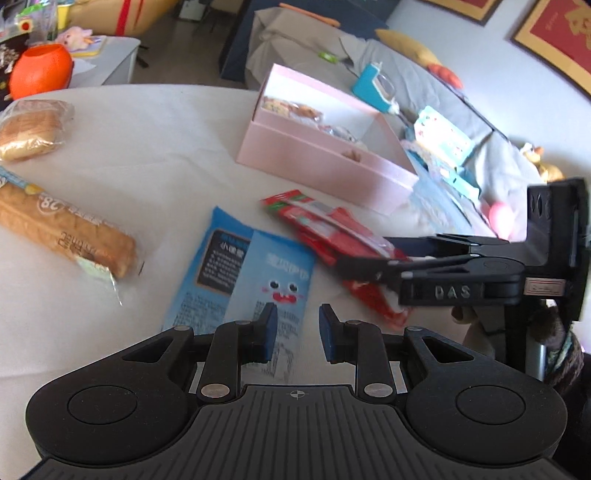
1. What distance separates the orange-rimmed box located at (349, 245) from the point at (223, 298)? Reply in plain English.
I don't see the orange-rimmed box anywhere in the frame.
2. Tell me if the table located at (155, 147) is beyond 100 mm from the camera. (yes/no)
yes
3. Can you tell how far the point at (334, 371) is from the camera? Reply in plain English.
Roughly 180 mm.
